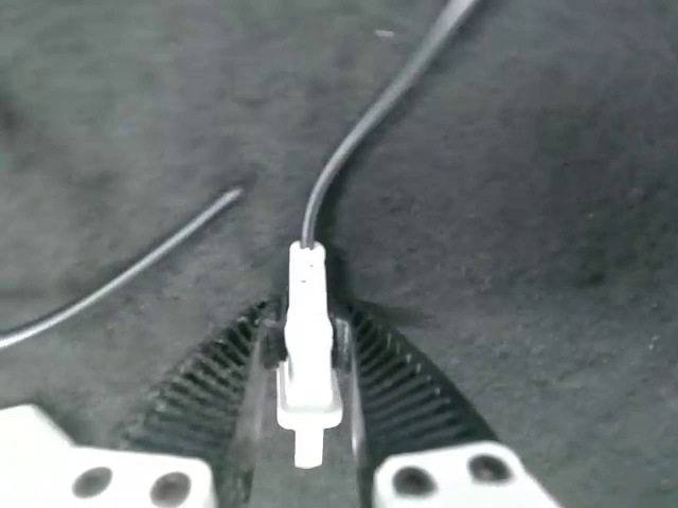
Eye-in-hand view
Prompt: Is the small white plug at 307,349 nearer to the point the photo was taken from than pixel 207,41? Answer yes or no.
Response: No

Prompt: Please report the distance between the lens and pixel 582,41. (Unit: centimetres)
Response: 8.7 centimetres

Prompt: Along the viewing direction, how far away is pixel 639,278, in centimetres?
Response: 10.9 centimetres

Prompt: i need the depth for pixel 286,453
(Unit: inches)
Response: 5.8 inches

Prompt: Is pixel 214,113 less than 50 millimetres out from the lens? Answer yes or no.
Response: No

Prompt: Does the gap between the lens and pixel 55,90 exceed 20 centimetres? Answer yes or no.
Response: No

